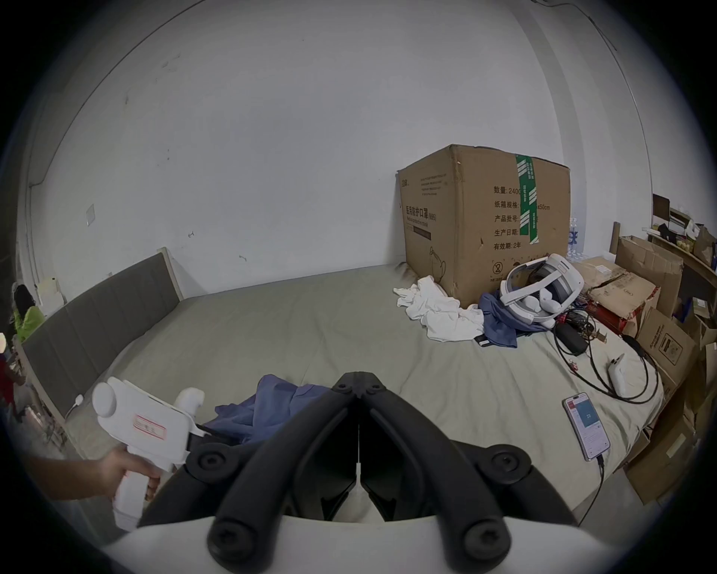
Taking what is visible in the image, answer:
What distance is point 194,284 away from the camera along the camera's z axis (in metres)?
1.14

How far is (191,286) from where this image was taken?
114.1 cm

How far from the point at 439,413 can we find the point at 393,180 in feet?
3.44

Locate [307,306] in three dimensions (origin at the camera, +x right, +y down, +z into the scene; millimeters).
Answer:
(-196, 72, 806)

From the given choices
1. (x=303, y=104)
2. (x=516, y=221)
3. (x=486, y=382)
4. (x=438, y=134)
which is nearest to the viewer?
(x=486, y=382)

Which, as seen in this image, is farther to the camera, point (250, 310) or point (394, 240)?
point (394, 240)

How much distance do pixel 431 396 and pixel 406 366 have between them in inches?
3.91

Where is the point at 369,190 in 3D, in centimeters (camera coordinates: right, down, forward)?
(5.9, -50.6, 102.8)

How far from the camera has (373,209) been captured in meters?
1.07

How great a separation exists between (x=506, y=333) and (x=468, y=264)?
22.0 centimetres

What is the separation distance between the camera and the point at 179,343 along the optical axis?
2.068 ft

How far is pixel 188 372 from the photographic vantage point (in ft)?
1.57

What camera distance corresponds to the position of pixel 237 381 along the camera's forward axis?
449 mm

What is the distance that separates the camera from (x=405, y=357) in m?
0.48

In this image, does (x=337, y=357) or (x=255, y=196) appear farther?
(x=255, y=196)

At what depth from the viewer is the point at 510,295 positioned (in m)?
0.48

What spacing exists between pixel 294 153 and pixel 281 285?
2.297 feet

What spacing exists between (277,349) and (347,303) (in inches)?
12.28

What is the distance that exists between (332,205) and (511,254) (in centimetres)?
85.3

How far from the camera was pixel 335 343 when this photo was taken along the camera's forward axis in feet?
1.86

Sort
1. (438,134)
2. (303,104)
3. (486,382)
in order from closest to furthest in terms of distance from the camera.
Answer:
(486,382), (303,104), (438,134)

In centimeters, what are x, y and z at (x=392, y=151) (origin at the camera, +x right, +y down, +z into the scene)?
(17.5, -70.6, 95.0)

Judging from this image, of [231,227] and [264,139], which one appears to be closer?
[264,139]
